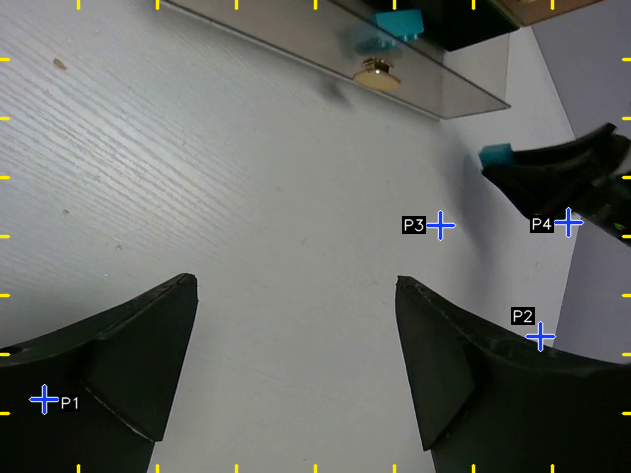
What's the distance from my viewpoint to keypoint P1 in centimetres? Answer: about 6.5 cm
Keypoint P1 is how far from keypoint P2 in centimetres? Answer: about 78.6 cm
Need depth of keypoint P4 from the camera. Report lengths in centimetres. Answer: about 75.0 cm
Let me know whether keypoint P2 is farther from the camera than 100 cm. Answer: no
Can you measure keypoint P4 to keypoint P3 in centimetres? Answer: about 46.1 cm
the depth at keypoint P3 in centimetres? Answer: about 45.4 cm
